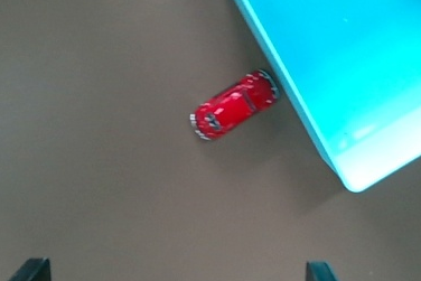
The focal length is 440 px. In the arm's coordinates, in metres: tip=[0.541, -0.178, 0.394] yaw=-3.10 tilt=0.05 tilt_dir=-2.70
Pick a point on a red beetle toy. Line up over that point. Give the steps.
Red beetle toy: pixel (233, 105)
Where the gripper would land: (185, 130)
Gap right in the image ~ 0.059 m
Gap up in the image ~ 0.034 m
Image right, in the arm's axes = (cos(yaw), sin(yaw)) = (cos(-3.10), sin(-3.10)) = (-0.999, -0.042)
Image up, in the arm's axes = (-sin(yaw), cos(yaw)) = (0.042, -0.999)
Move = gap right * image right + gap up * image up = 0.059 * (-0.999, -0.042) + 0.034 * (0.042, -0.999) = (-0.058, -0.036) m
New position = tip + move = (0.541, -0.178) + (-0.058, -0.036) = (0.483, -0.214) m
Length of the move = sqrt((-0.058)**2 + (-0.036)**2) = 0.068 m
Lined up before the move (within 0.02 m)? 0.068 >= 0.02, so no
